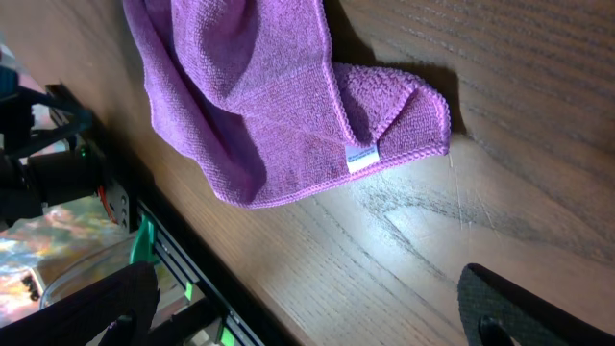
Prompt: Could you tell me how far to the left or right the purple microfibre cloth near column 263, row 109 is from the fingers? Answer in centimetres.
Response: Left 2.4 cm

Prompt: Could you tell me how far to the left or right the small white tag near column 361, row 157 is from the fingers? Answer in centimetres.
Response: Right 3.0 cm

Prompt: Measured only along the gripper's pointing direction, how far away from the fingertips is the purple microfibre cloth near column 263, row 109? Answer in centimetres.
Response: 10.2 cm

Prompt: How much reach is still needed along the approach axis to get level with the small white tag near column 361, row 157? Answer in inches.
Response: 3.2 in

